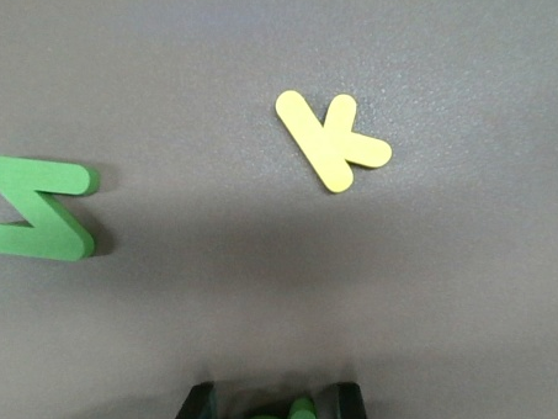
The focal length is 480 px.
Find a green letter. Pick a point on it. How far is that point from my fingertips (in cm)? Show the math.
Where the fingertips would meet: pixel (276, 408), depth ≈ 16.4 cm
Green letter: pixel (52, 235), depth ≈ 14.2 cm
Ahead = object depth − fingertip depth = 14.2 − 16.4 = -2.2 cm
Right of the fingertips ≈ -6.6 cm
Down from the fingertips ≈ -5.9 cm
Distance = √(ahead² + right² + down²) = √((-2.2)² + (-6.6)² + (-5.9)²) = 9.1 cm
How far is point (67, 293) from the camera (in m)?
0.150
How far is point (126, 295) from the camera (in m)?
0.150
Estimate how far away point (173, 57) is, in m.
0.143
